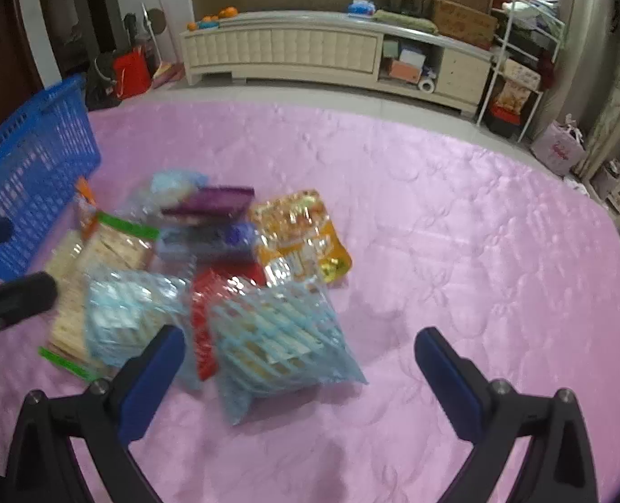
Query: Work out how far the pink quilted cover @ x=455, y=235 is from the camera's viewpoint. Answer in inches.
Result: I'd estimate 9.1 in.
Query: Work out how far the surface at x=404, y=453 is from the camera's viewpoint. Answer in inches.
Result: I'd estimate 5.3 in.
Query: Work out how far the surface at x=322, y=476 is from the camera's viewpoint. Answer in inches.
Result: I'd estimate 5.0 in.
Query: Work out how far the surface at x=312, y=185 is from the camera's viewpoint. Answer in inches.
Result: I'd estimate 10.3 in.
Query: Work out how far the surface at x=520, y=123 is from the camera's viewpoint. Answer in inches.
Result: I'd estimate 42.1 in.
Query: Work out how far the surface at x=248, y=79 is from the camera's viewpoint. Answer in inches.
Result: I'd estimate 53.7 in.
